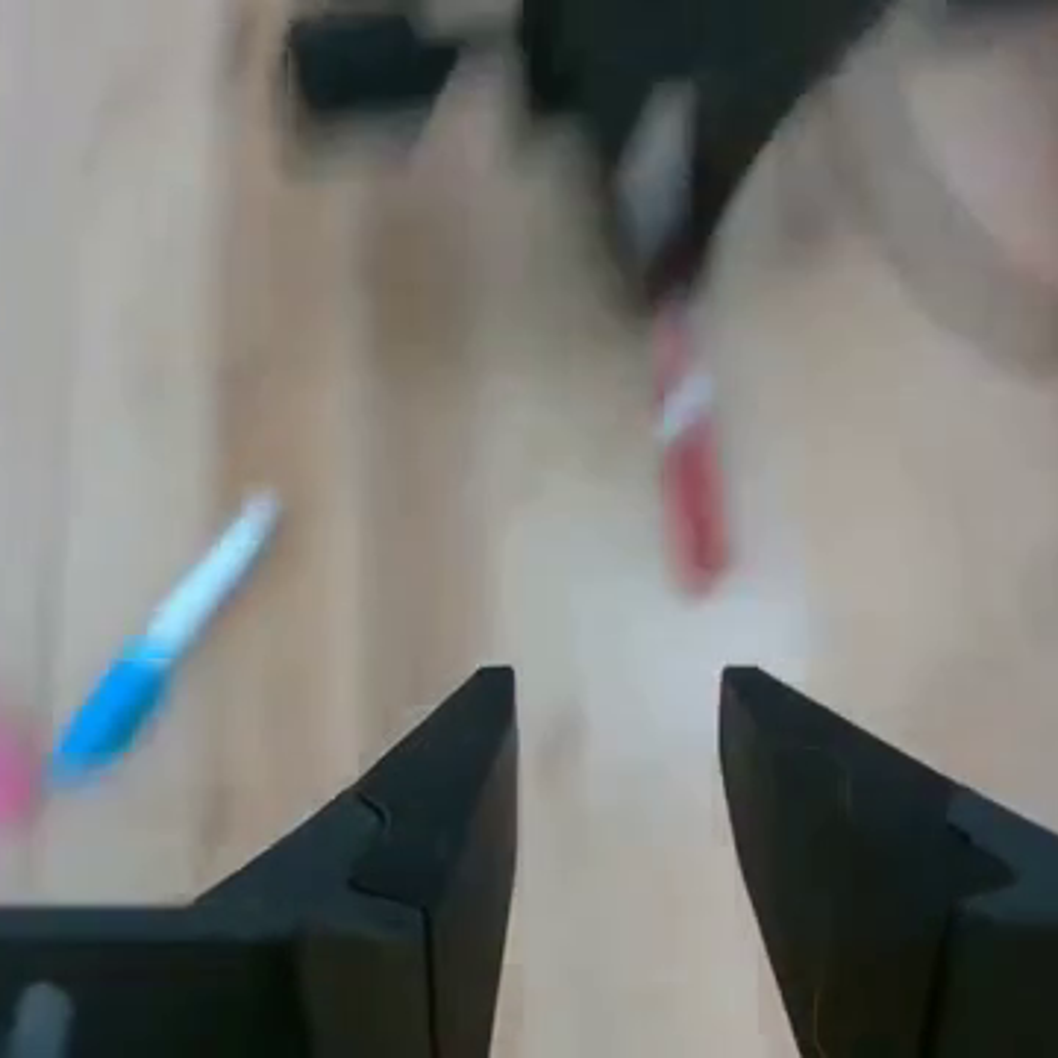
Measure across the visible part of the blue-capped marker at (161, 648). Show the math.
Real span ≈ 9.9 cm
Opposite edges: (64, 782), (272, 497)
Span in pixels = sqrt((272 - 64)^2 + (782 - 497)^2) = 353 px
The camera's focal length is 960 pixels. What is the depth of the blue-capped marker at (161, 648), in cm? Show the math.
Distance = focal length * real span / span in pixels = 960 * 9.9 / 353 = 26.9 cm
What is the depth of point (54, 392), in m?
0.29
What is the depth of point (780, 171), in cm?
32.3
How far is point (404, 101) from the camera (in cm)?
24.8
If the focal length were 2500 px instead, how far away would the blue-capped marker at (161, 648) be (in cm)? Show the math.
Distance = focal length * real span / span in pixels = 2500 * 9.9 / 353 = 70.1 cm
